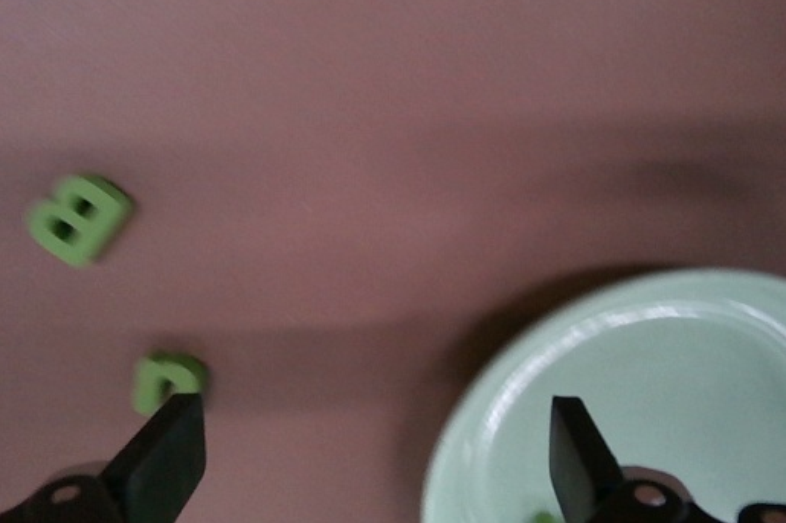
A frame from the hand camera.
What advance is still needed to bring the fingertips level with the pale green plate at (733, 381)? 78 mm
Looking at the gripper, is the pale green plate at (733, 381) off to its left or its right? right
